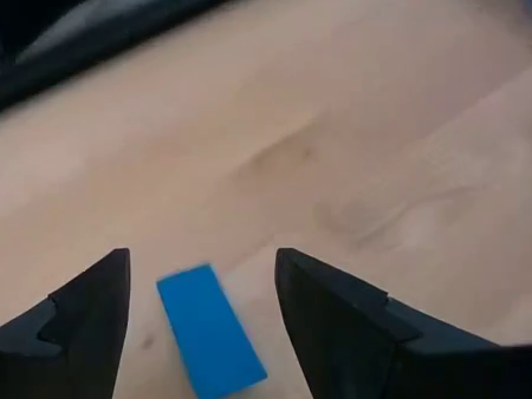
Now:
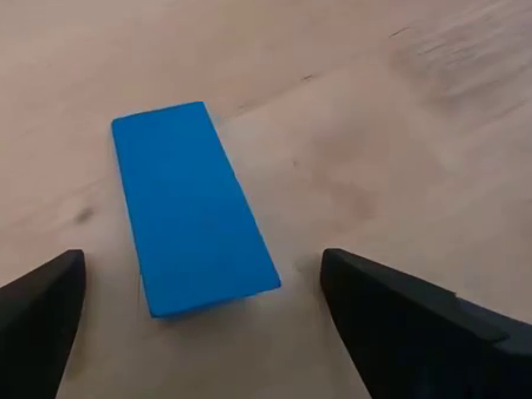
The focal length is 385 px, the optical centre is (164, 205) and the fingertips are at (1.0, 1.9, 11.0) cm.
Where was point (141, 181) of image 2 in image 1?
[181, 322]
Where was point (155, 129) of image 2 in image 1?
[184, 285]
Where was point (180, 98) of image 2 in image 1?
[195, 261]
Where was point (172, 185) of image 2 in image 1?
[199, 323]
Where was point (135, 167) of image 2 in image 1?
[176, 312]
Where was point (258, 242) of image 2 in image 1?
[250, 351]
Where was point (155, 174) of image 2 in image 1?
[188, 316]
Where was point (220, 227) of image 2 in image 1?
[229, 345]
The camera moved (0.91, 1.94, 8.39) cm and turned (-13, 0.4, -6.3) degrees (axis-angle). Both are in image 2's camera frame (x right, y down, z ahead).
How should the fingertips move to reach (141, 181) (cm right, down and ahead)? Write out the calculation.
Match in image 1: (181, 322)
Lens distortion: small
Corrected for the turn = (181, 322) rotated by (13, -0.4, 6.3) degrees = (170, 232)
Disparity in y = 232 − 181 = 51 px
Pixels from centre = 232 − 205 = 27 px
Depth = (focal length × move down − pixels from centre × move ahead) ÷ disparity = (385 × 1.94 − 27 × 8.39) ÷ 51 = (746.9 − 226.53) ÷ 51 = 520.37 ÷ 51 = 10.2 cm
Right of the camera = (x − centre x) × depth ÷ focal length = (141 − 164) × 10.2 ÷ 385 = -0.6 cm
Down from the camera = (y − centre y) × depth ÷ focal length = (181 − 205) × 10.2 ÷ 385 = -0.6 cm
From the fingertips = (right, down, depth) − fingertips = (-0.6, -0.6, 10.2) − (1.0, 1.9, 11.0) = (-1.6, -2.5, -0.8) cm
Between the fingers? no
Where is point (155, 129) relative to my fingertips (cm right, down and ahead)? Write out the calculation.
Match in image 1: (184, 285)
Lens distortion: small
Corrected for the turn = (184, 285) rotated by (13, -0.4, 6.3) degrees = (177, 198)
Disparity in y = 198 − 129 = 69 px
Pixels from centre = 198 − 205 = -7 px
Depth = (focal length × move down − pixels from centre × move ahead) ÷ disparity = (385 × 1.94 − (-7) × 8.39) ÷ 69 = (746.9 − (-58.73)) ÷ 69 = 805.63 ÷ 69 = 11.7 cm
Right of the camera = (x − centre x) × depth ÷ focal length = (155 − 164) × 11.7 ÷ 385 = -0.3 cm
Down from the camera = (y − centre y) × depth ÷ focal length = (129 − 205) × 11.7 ÷ 385 = -2.3 cm
From the fingertips = (right, down, depth) − fingertips = (-0.3, -2.3, 11.7) − (1.0, 1.9, 11.0) = (-1.3, -4.2, 0.7) cm
Between the fingers? no
